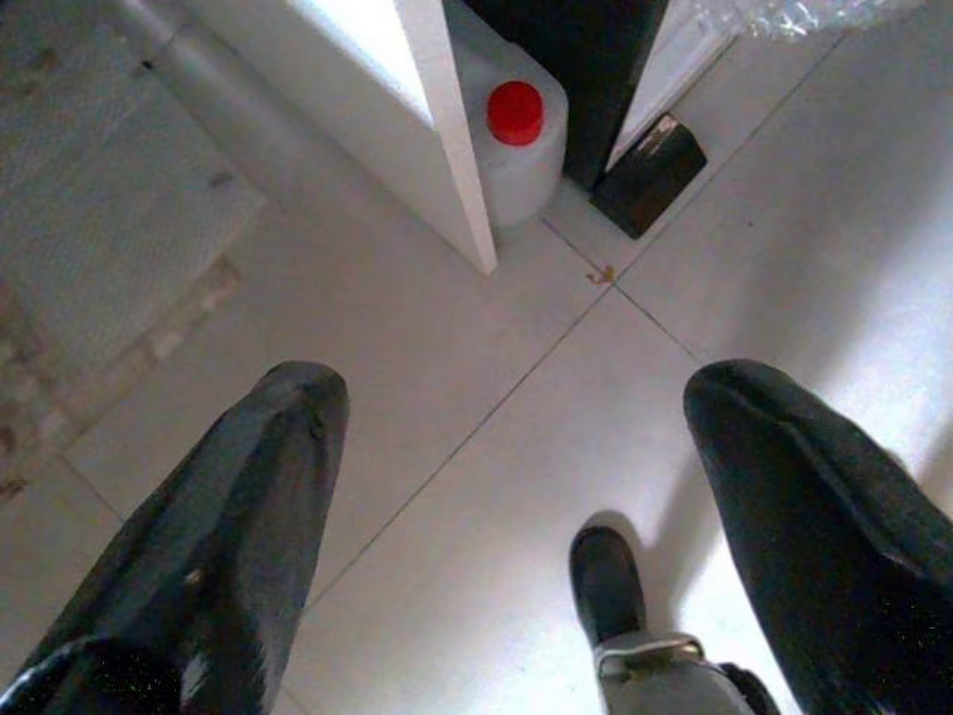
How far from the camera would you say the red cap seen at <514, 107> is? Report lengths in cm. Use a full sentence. In camera coordinates, the red cap seen at <514, 107> has a depth of 45.7 cm.
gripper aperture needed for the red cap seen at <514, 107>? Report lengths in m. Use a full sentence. Edge to edge, the red cap seen at <514, 107> spans 0.042 m.
